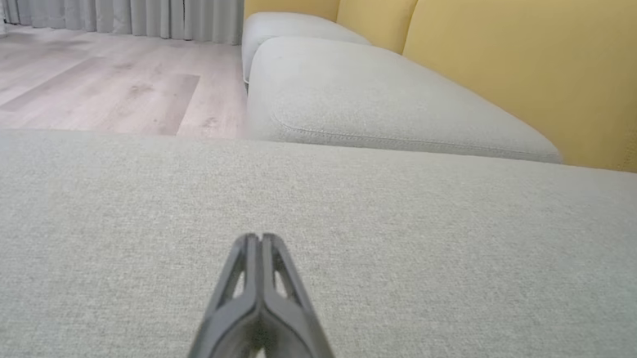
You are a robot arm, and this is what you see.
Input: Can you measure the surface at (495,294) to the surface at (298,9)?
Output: approximately 2740 mm
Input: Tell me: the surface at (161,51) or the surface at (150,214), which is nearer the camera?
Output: the surface at (150,214)
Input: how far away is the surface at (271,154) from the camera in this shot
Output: approximately 419 mm
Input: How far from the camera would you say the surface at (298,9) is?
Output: approximately 2721 mm
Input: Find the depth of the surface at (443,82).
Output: approximately 1080 mm
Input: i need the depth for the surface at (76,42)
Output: approximately 2752 mm
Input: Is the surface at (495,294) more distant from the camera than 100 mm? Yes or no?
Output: yes
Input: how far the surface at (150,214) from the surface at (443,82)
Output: approximately 950 mm
